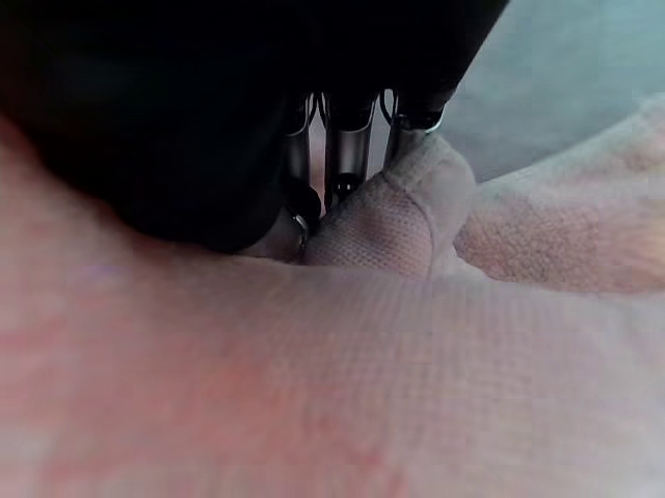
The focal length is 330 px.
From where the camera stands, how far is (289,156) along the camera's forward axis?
12.3cm

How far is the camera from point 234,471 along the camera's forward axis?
7.1 cm

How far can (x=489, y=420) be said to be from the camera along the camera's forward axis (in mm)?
88

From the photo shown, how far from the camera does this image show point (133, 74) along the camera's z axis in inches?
2.22

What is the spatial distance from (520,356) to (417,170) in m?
0.066

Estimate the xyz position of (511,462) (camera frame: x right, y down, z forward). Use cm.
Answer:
(5.0, 5.1, 8.6)

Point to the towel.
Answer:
[391, 224]

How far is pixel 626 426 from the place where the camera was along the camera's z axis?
0.064m

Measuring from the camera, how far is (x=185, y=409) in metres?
0.075

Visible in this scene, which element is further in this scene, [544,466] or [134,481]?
[544,466]

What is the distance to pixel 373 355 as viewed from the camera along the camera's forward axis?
95 mm

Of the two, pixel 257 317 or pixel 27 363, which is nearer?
pixel 27 363

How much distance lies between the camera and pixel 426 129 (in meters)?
0.108

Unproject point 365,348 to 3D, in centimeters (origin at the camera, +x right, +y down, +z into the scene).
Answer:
(1.4, 2.4, 9.6)

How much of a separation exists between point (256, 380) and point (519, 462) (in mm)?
73

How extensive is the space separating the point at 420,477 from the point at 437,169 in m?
0.089

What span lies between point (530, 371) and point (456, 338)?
0.023 metres
